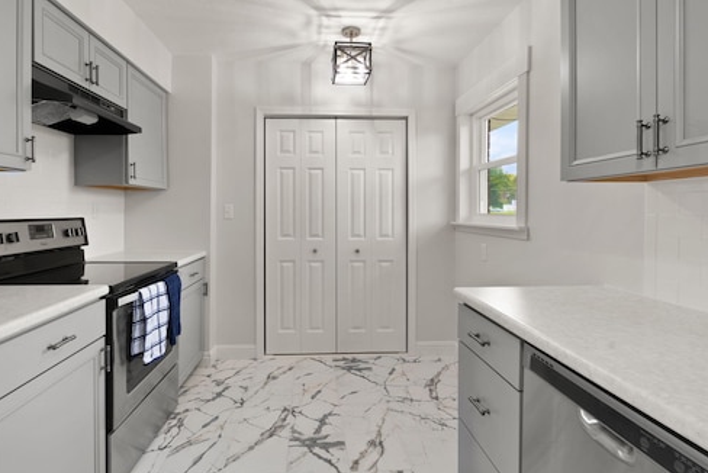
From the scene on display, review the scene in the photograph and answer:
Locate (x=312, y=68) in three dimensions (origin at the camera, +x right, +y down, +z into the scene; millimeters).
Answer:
(-334, -1330, 3395)

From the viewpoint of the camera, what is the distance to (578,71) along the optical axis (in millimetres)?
1545

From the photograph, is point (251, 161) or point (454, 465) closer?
point (454, 465)

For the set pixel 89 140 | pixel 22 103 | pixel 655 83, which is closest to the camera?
pixel 655 83

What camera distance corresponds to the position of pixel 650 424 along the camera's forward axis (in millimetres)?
846

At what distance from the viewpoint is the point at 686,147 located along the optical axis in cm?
112

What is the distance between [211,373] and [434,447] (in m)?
1.71

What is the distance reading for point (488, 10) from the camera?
261 centimetres

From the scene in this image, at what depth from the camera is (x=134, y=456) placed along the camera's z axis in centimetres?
197

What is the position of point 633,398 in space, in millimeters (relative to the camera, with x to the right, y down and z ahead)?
(518, 300, 865)

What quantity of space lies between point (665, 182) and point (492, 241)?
1.35 meters

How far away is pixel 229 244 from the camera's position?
11.2 feet

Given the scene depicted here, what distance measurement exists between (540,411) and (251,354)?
2.67m

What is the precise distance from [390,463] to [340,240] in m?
1.79

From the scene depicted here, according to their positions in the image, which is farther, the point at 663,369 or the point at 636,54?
the point at 636,54

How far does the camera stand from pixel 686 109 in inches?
44.0

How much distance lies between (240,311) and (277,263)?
0.48 m

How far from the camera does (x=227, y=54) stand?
10.5 ft

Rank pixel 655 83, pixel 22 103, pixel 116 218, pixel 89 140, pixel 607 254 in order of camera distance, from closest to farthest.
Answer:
pixel 655 83
pixel 22 103
pixel 607 254
pixel 89 140
pixel 116 218

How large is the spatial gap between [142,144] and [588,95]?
253 centimetres

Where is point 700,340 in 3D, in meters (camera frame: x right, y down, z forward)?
(0.87, 0.26, 1.18)

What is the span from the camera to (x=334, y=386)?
299cm

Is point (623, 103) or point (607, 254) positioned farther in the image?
point (607, 254)
